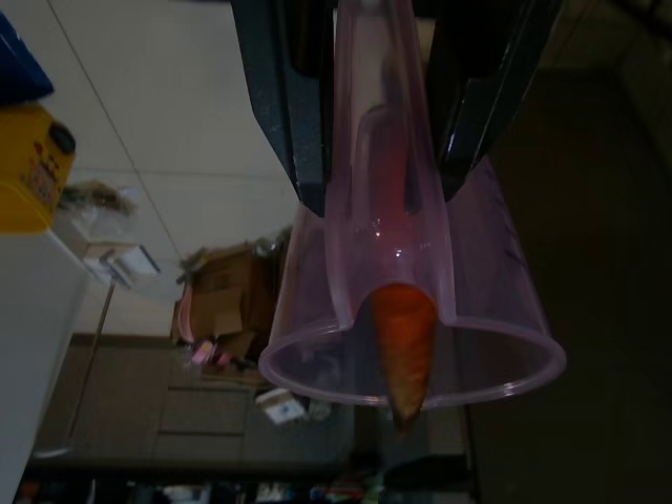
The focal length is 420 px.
> Check whether the distance from the camera to the carrot located at (404, 351) exceeds 10 inches. Return JSON.
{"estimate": false}
> Compare pixel (95, 44) with pixel (111, 188): which one is closer to the camera? Return JSON.
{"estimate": "pixel (95, 44)"}
> Which one is more in the foreground, pixel (465, 102) or pixel (195, 72)? Return JSON.
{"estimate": "pixel (465, 102)"}
> Which is farther away in this picture, pixel (72, 102) or pixel (284, 410)? Return JSON.
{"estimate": "pixel (284, 410)"}
> i need the depth for pixel (359, 192)
I need it in inches. Return JSON.
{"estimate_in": 3.3}
> Compute the norm of the vector from pixel (95, 44) to the carrot located at (404, 351). I need it in inches. Return JSON.
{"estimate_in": 39.5}
